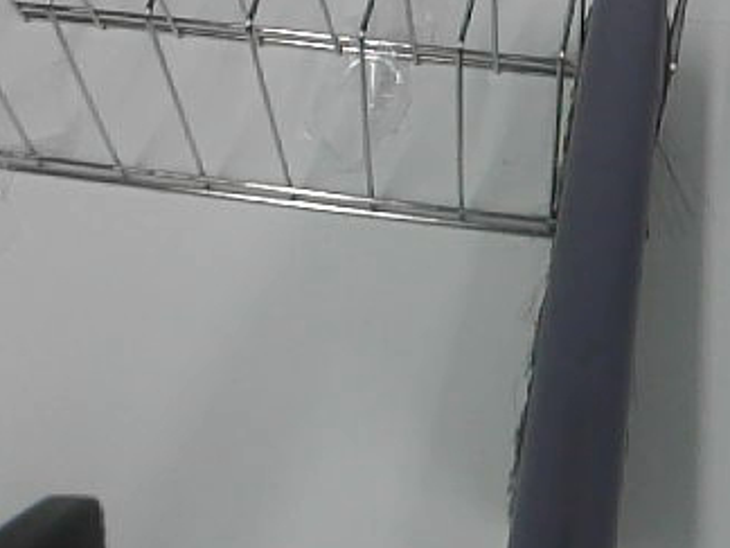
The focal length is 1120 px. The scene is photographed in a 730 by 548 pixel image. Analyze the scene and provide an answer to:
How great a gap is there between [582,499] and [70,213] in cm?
27.3

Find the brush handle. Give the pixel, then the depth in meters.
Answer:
(575, 409), 0.324 meters

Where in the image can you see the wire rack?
(260,52)

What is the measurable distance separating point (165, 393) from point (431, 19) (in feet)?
0.692

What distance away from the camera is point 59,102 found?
518mm

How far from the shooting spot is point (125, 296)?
472 millimetres

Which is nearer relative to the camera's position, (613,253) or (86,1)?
(613,253)

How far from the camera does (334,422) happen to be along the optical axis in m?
0.439

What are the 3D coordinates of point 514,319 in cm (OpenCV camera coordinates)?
(6.1, 1.8, 45.2)

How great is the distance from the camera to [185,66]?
1.721ft

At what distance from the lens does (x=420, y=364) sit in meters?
0.447

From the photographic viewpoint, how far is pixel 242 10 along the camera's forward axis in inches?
20.83

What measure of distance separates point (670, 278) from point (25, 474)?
262 millimetres

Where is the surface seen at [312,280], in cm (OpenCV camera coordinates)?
(-2.2, 0.3, 46.9)

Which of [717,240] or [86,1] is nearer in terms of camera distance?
[717,240]

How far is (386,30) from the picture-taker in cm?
52.6

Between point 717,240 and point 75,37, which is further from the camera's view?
point 75,37

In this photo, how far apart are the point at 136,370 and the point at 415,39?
19.5cm

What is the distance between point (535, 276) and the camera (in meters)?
0.460
